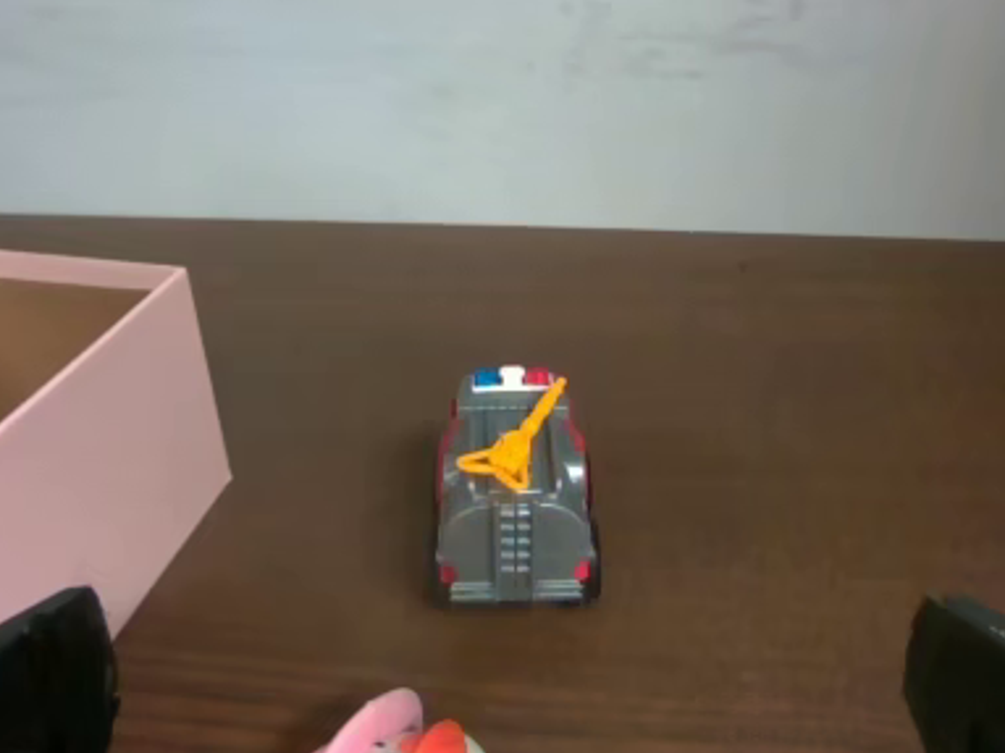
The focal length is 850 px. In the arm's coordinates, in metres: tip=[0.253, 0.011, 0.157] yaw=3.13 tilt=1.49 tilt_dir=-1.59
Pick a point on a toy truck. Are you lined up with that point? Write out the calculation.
Toy truck: pixel (515, 491)
Spot straight below the gripper: below the image
Gap right in the image ≈ -0.001 m
Gap up in the image ≈ 0.147 m
Image right, in the arm's axes = (cos(yaw), sin(yaw)) = (cos(3.13), sin(3.13)) = (-1.000, 0.012)
Image up, in the arm's axes = (-sin(yaw), cos(yaw)) = (-0.012, -1.000)
Move = gap right · image right + gap up · image up = -0.001 · (-1.000, 0.012) + 0.147 · (-0.012, -1.000) = (-0.001, -0.147) m
Target = tip + move = (0.253, 0.011) + (-0.001, -0.147) = (0.252, -0.136) m
Length of the move = √((-0.001)² + (-0.147)²) = 0.147 m
Lined up (within 0.02 m)? 0.147 ≥ 0.02, so no
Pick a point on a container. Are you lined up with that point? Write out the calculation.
Container: pixel (6, 539)
Spot straight below the gripper: below the image
Gap right in the image ≈ -0.144 m
Gap up in the image ≈ 0.112 m
Image right, in the arm's axes = (cos(yaw), sin(yaw)) = (cos(3.13), sin(3.13)) = (-1.000, 0.012)
Image up, in the arm's axes = (-sin(yaw), cos(yaw)) = (-0.012, -1.000)
Move = gap right · image right + gap up · image up = -0.144 · (-1.000, 0.012) + 0.112 · (-0.012, -1.000) = (0.143, -0.114) m
Target = tip + move = (0.253, 0.011) + (0.143, -0.114) = (0.396, -0.103) m
Length of the move = √(0.143² + (-0.114)²) = 0.183 m
Lined up (within 0.02 m)? 0.183 ≥ 0.02, so no
